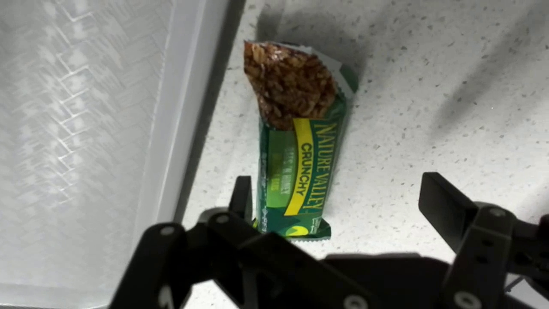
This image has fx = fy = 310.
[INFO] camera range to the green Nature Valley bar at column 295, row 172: 16.8 cm.
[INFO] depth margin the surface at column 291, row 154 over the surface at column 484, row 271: 8.3 cm.
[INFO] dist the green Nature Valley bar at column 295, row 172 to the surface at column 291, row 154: 1.3 cm.
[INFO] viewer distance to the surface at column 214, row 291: 26.4 cm.
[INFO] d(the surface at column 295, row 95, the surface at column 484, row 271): 9.7 cm.
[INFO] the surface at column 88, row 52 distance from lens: 13.9 cm.
